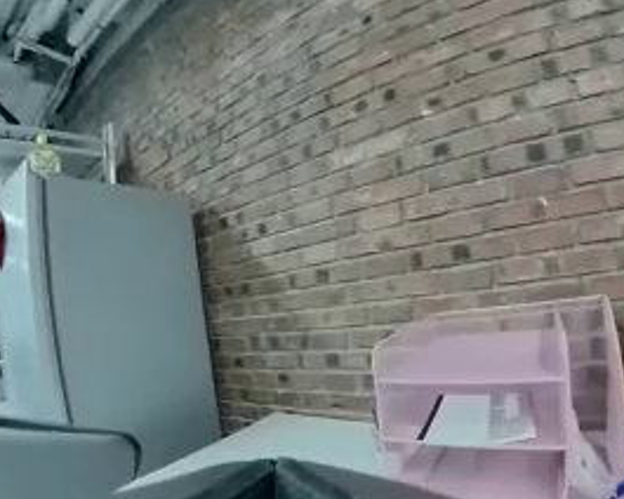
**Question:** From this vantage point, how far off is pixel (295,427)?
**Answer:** 879 mm

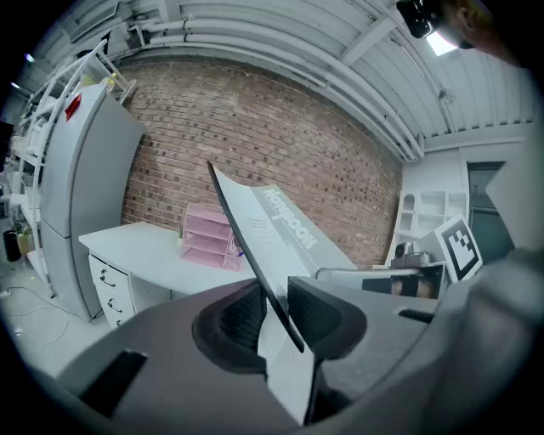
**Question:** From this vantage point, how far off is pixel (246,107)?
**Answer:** 896 mm

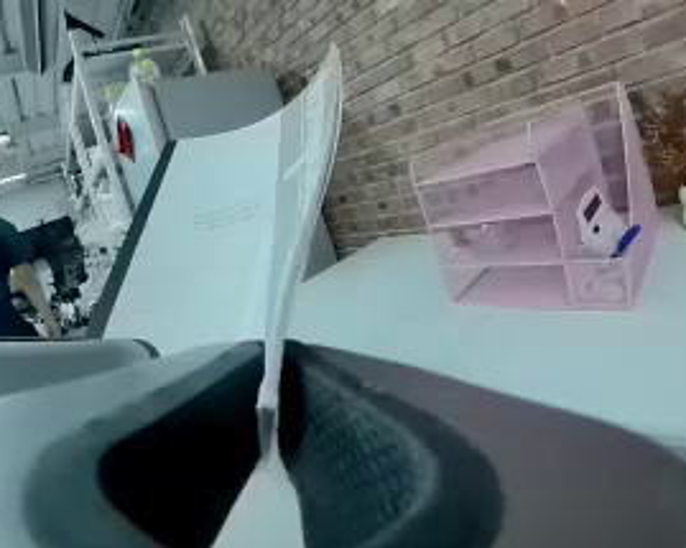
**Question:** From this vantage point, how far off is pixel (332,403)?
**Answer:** 96 mm

